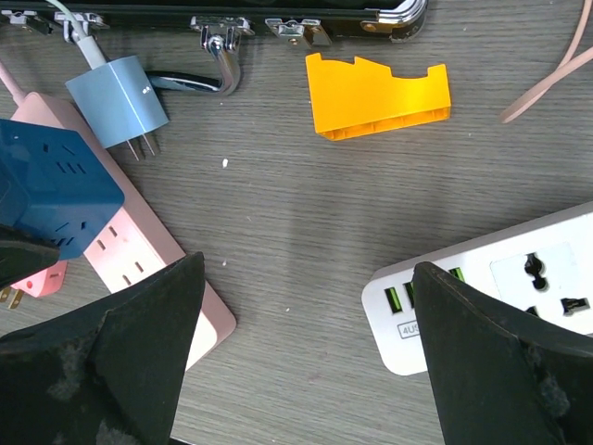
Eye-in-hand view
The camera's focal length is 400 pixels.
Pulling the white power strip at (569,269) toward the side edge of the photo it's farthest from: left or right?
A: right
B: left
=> B: left
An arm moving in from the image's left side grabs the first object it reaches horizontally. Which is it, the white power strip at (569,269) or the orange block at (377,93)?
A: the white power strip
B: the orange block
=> B: the orange block
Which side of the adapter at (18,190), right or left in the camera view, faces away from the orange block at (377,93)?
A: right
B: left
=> B: left
